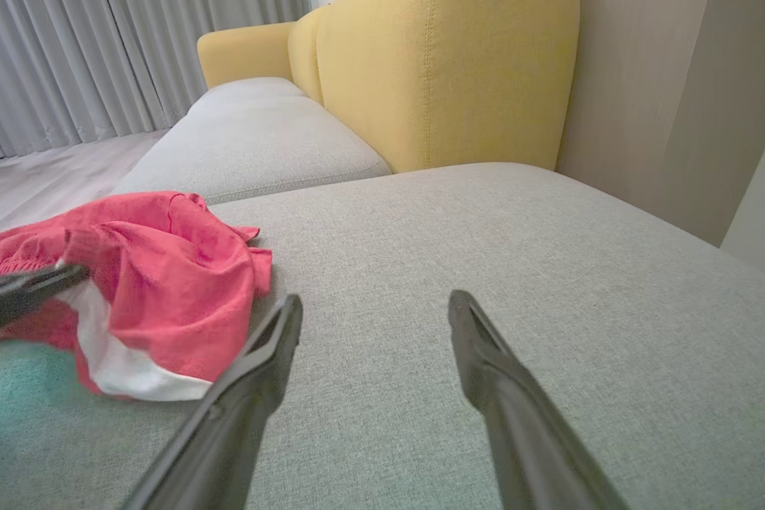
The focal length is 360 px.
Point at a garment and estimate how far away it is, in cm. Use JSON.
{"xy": [149, 322], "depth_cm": 22.2}
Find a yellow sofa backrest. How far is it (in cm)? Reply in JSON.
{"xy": [432, 61], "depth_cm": 57.5}
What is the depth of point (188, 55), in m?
3.063
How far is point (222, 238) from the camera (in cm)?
25.8
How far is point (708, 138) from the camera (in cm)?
55.1
